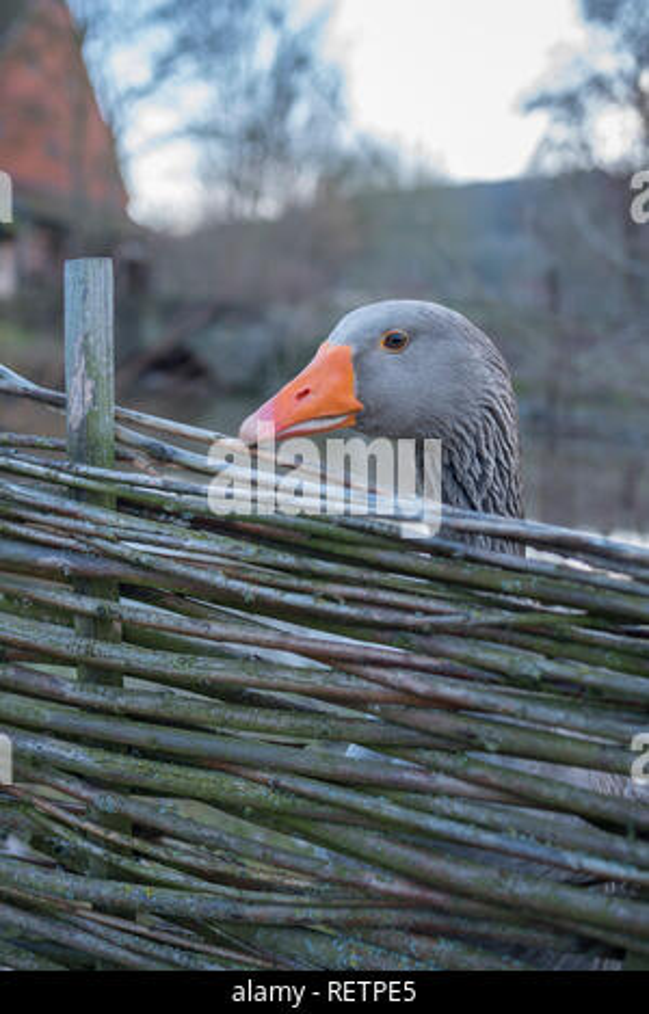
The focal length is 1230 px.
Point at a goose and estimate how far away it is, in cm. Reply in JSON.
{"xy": [422, 405], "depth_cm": 87.8}
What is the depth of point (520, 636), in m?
0.69
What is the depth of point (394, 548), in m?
0.70
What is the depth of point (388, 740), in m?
0.71
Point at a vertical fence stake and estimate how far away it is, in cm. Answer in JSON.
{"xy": [91, 433], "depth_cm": 75.7}
